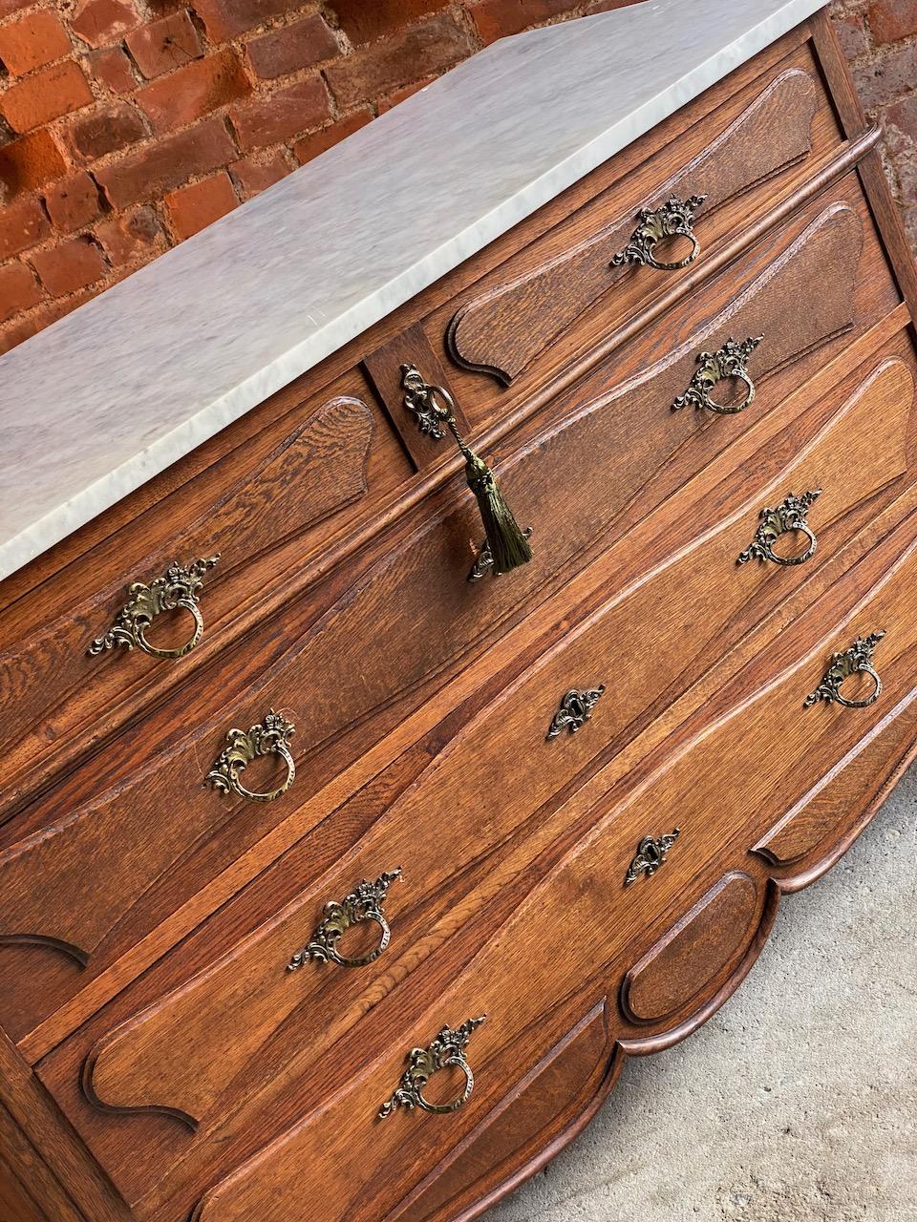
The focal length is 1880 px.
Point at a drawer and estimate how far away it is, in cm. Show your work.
Position in the image: (606, 227)
Opposite edges: (451, 382), (821, 95)
Apparent size = √((821 − 451)² + (382 − 95)²) = 468 px
Real size ≈ 39.8 cm
Distance = focal length × real size / apparent size = 1880 × 39.8 / 468 = 159.9 cm
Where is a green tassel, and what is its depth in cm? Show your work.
Position in the image: (496, 516)
Opposite edges: (459, 441), (516, 567)
Apparent size = √((516 − 459)² + (567 − 441)²) = 138 px
Real size ≈ 10.9 cm
Distance = focal length × real size / apparent size = 1880 × 10.9 / 138 = 148.5 cm
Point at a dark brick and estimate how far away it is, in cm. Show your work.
Position in the image: (400, 60)
Opposite edges: (331, 90), (467, 31)
Apparent size = √((467 − 331)² + (90 − 31)²) = 148 px
Real size ≈ 17.4 cm
Distance = focal length × real size / apparent size = 1880 × 17.4 / 148 = 221.0 cm
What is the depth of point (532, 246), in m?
1.539
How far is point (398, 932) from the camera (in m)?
1.510
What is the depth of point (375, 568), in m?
1.473
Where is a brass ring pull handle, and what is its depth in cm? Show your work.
Position in the image: (154, 605)
Opposite edges: (91, 657), (219, 558)
Apparent size = √((219 − 91)² + (657 − 558)²) = 162 px
Real size ≈ 11.8 cm
Distance = focal length × real size / apparent size = 1880 × 11.8 / 162 = 136.9 cm
